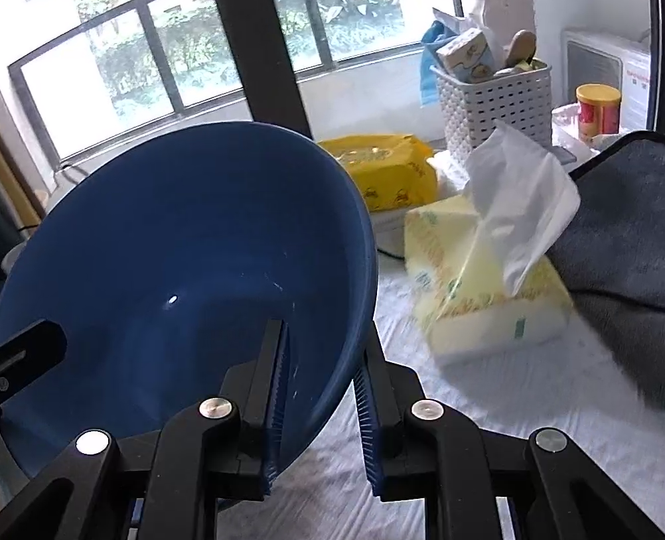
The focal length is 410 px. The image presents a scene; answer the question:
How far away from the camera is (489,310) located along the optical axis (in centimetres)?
22.4

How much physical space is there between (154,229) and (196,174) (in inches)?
1.42

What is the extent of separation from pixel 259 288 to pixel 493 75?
0.299 metres

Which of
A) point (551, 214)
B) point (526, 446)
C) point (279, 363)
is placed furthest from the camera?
point (551, 214)

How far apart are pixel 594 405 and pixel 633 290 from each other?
3.34 inches

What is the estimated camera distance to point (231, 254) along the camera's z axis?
0.190 m

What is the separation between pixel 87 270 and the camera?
0.178m

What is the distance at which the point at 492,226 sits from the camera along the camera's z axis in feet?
0.820

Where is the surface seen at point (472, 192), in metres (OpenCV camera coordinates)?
(0.100, -0.053, 0.274)

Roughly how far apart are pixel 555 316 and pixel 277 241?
0.176 meters

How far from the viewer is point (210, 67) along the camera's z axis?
5.546 ft

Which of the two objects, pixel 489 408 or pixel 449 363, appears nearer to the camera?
pixel 489 408

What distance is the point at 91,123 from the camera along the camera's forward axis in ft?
5.587

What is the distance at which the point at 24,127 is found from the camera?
149.5cm

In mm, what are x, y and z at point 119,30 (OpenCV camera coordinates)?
(-984, -1074, 1448)

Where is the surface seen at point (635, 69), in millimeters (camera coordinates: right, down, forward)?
(1397, -849, 1304)

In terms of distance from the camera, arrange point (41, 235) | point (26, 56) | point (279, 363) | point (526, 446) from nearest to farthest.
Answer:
1. point (526, 446)
2. point (279, 363)
3. point (41, 235)
4. point (26, 56)

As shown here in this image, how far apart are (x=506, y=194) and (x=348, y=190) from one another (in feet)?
0.527

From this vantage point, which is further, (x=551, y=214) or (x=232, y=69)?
(x=232, y=69)

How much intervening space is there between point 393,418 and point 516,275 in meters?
0.176

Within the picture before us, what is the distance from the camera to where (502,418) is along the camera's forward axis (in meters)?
0.219

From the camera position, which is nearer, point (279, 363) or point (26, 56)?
point (279, 363)

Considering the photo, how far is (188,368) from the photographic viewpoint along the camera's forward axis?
174 mm
